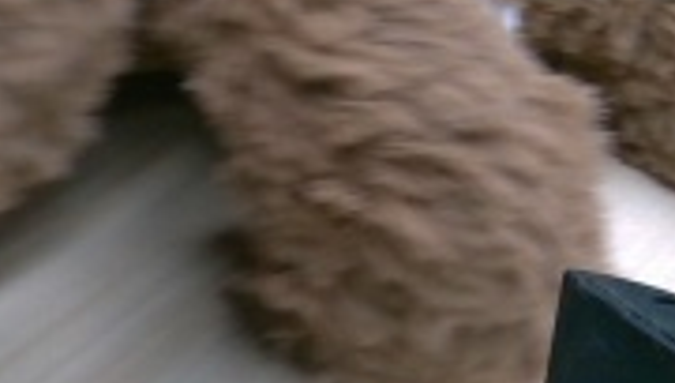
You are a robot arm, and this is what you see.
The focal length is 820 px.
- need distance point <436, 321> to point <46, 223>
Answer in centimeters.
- The distance is about 8.2 cm.
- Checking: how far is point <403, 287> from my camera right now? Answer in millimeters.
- Point <403, 287> sits about 134 mm away.
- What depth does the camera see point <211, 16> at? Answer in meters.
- 0.136 m, roughly.
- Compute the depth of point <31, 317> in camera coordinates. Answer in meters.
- Approximately 0.147 m.
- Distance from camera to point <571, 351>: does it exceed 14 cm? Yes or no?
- No
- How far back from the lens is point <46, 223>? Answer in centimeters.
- Looks like 16.4 cm.
